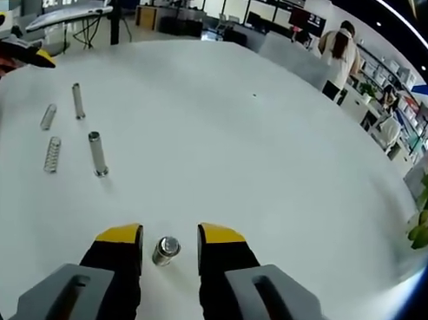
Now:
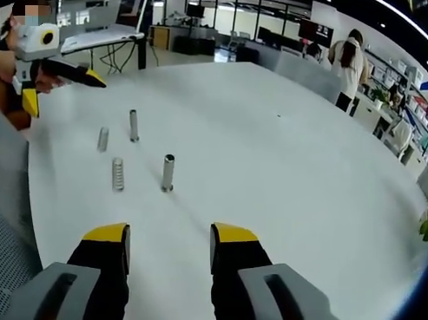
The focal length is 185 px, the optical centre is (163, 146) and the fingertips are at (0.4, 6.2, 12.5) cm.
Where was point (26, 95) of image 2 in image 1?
out of view
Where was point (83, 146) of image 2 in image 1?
[29, 125]
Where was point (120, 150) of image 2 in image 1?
[62, 128]
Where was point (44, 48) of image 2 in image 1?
out of view
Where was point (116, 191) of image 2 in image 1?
[48, 173]
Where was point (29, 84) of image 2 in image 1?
out of view
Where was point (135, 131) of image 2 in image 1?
[80, 107]
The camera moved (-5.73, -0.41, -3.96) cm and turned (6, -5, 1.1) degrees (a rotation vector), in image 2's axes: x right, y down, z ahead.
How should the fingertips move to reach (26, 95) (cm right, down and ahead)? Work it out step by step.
In image 1: out of view, so can't triangulate
Depth by eye ~ 18.9 cm
Right of the camera ~ -18.3 cm
Down from the camera ~ -6.8 cm
Offset = (right, down, depth) - fingertips = (-18.3, -6.8, 18.9) - (0.4, 6.2, 12.5) = (-18.7, -13.0, 6.4) cm
Would the fingertips close on that exact spot? no
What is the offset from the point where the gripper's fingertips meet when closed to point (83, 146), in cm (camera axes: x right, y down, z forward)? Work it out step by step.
In image 1: (29, 125)
Lens distortion: too large to triangulate
Depth by eye ~ 30.7 cm
Right of the camera ~ -14.2 cm
Down from the camera ~ 0.0 cm
Offset = (right, down, depth) - fingertips = (-14.2, 0.0, 30.7) - (0.4, 6.2, 12.5) = (-14.6, -6.2, 18.2) cm
Would the fingertips close on that exact spot? no
